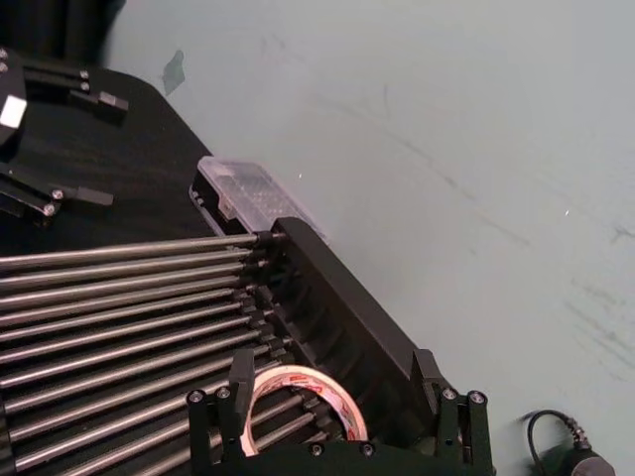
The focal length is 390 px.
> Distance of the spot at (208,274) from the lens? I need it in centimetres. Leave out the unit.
31.7
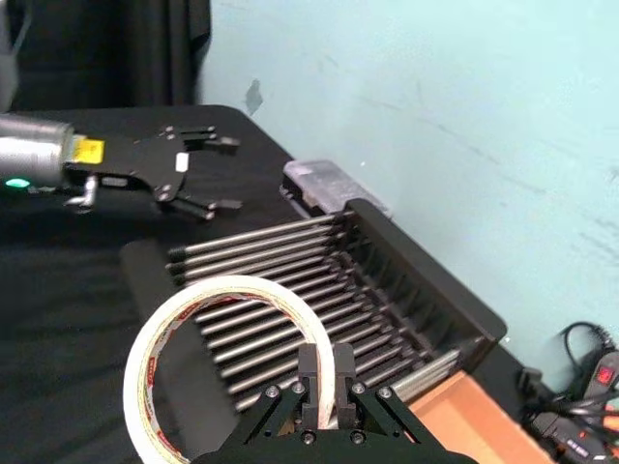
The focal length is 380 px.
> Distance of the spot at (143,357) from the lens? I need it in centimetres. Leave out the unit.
17.5
